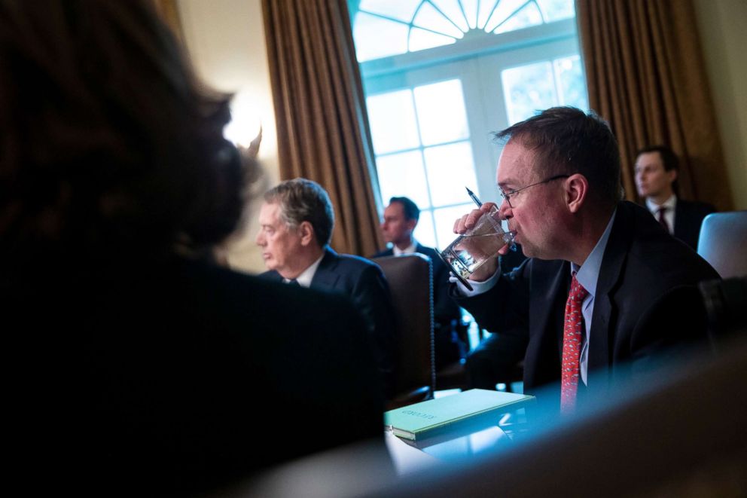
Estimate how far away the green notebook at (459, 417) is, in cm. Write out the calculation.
Edge pixels: (393, 433), (529, 395)
True span ≈ 26.6 cm
Span in the image = √((529 − 393)² + (433 − 395)²) = 141 px
Focal length ≈ 650 px
Depth = focal length × true span / span in the image = 650 × 26.6 / 141 = 122.6 cm
